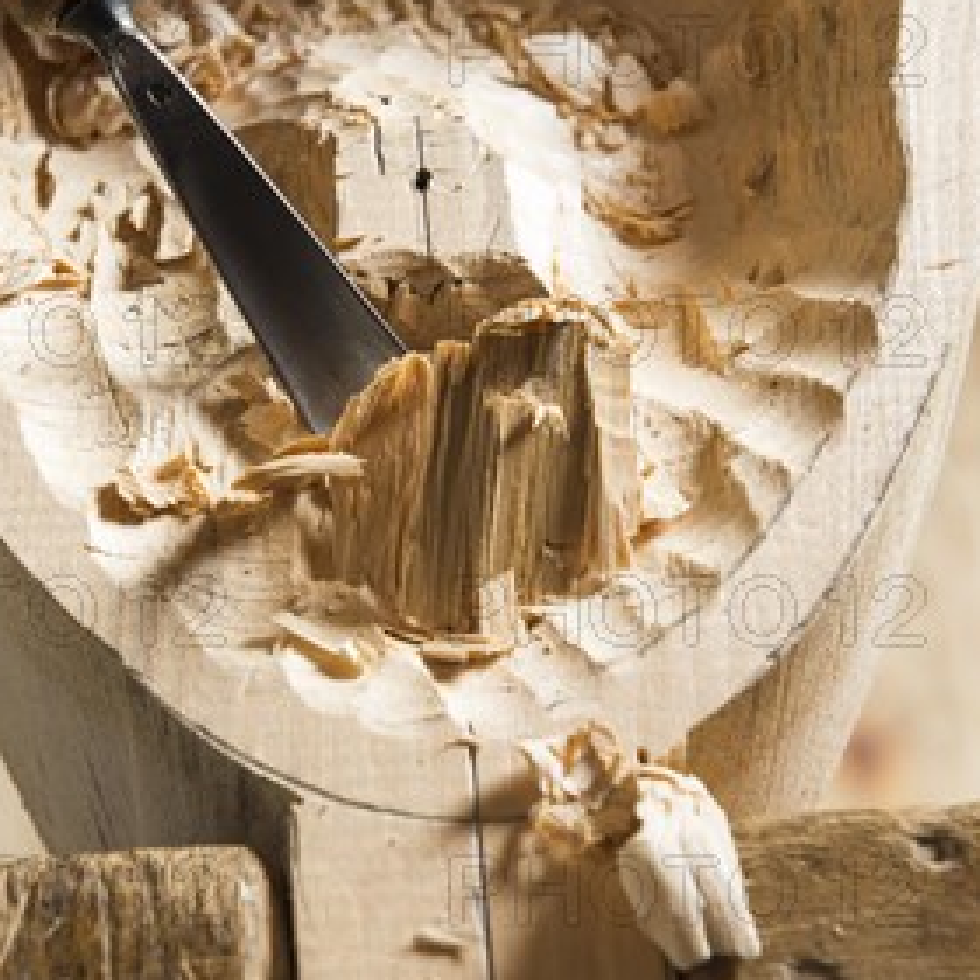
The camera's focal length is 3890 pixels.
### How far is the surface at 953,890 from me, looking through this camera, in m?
0.524 m.

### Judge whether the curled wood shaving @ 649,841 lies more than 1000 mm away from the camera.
No.

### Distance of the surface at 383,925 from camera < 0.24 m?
No.

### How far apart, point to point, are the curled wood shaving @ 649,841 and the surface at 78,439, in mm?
124 mm.

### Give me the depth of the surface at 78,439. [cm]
60.1 cm.

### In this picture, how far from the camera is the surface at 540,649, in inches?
22.1 in.

